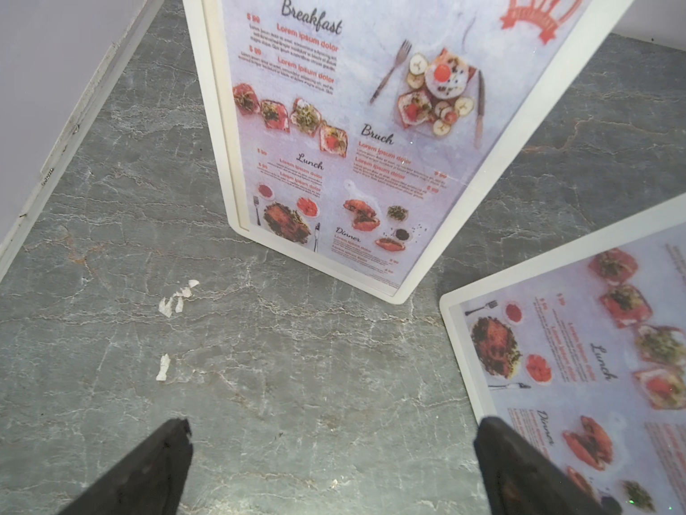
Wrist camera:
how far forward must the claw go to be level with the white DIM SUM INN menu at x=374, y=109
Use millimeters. 98 mm
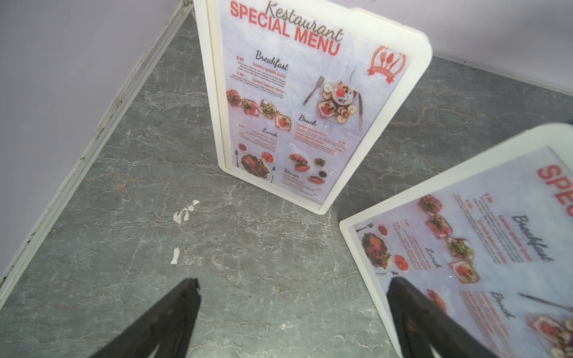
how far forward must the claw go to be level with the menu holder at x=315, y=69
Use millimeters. 106 mm
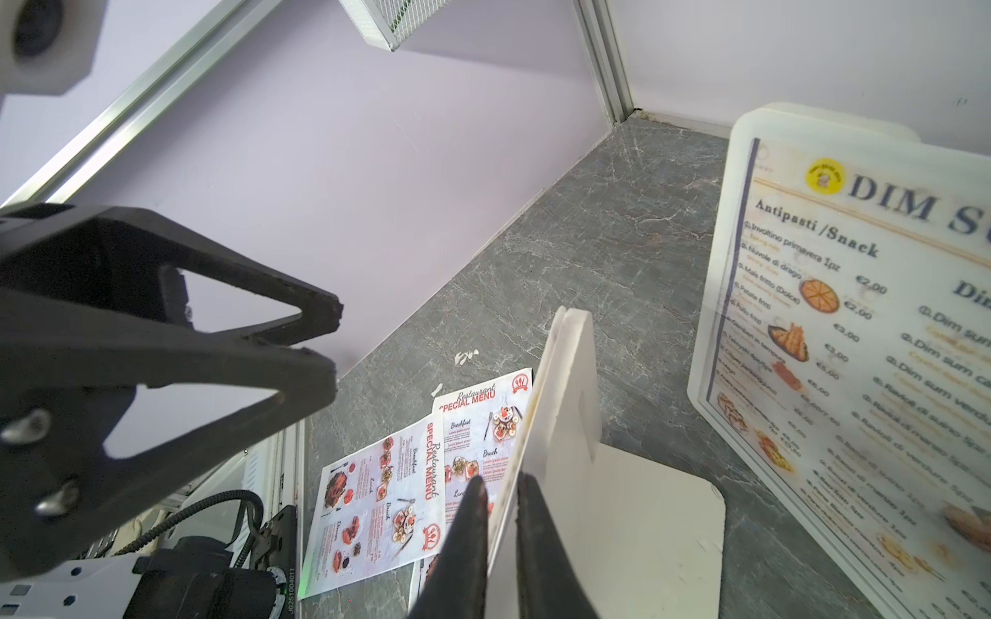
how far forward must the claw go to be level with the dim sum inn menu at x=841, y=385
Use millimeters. 61 mm
